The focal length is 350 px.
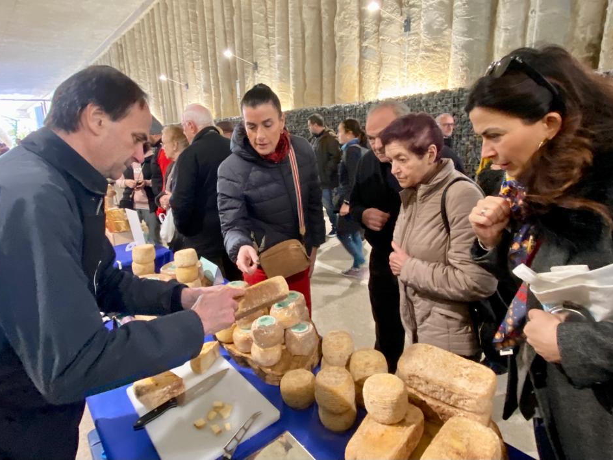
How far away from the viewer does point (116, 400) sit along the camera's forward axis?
43.3 inches

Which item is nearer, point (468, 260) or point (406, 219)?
point (468, 260)

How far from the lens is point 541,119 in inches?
34.6

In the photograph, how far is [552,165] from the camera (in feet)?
2.84

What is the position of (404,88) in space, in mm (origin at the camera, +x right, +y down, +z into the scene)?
(1495, -2159, 5376)

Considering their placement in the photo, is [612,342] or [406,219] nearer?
[612,342]

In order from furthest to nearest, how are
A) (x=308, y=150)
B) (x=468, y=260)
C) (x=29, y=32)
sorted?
(x=29, y=32)
(x=308, y=150)
(x=468, y=260)

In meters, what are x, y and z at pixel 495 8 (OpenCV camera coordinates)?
(2.22, -2.60, 4.17)

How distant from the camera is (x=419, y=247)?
4.91 feet

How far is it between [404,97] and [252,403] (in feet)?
15.5

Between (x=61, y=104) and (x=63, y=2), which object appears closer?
(x=61, y=104)

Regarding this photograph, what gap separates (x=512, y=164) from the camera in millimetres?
976

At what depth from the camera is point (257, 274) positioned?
206 centimetres

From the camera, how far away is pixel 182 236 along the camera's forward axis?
2747mm

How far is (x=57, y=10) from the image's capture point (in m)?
9.12

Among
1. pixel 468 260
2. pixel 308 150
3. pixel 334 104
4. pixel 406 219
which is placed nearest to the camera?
pixel 468 260

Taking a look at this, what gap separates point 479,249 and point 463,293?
21 centimetres

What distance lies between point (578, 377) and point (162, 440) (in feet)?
3.33

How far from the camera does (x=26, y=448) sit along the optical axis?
35.8 inches

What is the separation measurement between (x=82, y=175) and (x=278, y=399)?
0.83 m

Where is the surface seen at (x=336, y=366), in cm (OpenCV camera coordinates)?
(9, 41, 106)

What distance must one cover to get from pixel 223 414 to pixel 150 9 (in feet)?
46.2

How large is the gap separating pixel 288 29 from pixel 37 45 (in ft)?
32.1
